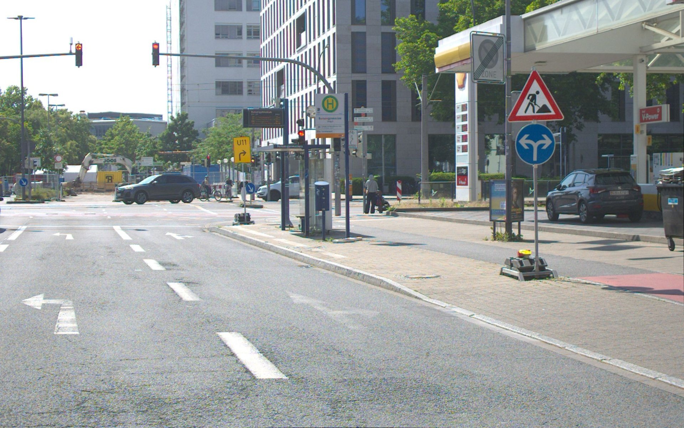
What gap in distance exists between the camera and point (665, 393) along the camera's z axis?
9225 mm

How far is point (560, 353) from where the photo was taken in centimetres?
1147

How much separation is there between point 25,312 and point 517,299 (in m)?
6.15

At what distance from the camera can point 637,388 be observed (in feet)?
31.3

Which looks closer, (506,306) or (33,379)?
(33,379)

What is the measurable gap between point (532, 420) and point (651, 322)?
5.45m

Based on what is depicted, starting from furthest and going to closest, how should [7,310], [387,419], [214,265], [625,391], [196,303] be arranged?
1. [214,265]
2. [196,303]
3. [7,310]
4. [625,391]
5. [387,419]

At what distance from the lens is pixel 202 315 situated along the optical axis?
46.8 ft

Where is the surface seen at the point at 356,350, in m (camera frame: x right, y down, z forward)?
(0.15, 1.30, 11.36)

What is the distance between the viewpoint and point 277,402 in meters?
8.61

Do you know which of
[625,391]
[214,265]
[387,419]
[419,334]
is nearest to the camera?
[387,419]

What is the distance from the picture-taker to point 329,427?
7.70 m

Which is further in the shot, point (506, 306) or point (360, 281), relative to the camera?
point (360, 281)

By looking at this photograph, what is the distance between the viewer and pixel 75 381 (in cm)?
940

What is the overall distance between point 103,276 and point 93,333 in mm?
7873

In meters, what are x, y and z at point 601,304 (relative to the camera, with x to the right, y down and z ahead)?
(3.17, 1.14, 14.79)

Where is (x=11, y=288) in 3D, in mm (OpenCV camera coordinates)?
(-4704, 1121, 17513)

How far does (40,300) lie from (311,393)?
7.72 meters

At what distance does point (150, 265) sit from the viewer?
75.5 ft

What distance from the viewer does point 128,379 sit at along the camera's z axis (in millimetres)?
9524

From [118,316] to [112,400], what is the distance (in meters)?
5.43

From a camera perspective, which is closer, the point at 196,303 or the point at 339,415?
the point at 339,415

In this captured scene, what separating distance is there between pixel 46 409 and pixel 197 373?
1803mm
